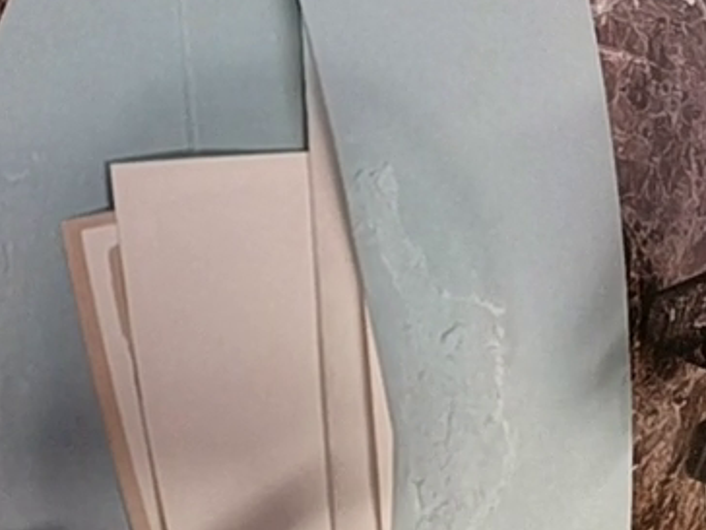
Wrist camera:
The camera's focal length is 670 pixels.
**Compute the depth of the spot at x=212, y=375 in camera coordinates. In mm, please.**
About 103mm.

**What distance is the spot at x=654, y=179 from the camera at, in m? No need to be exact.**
About 0.18m.

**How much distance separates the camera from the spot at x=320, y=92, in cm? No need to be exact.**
About 11cm.

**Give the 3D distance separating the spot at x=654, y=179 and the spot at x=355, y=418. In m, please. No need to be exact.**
About 0.12m.

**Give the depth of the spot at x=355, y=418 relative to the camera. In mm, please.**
About 117mm.

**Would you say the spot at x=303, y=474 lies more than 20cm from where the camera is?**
No.

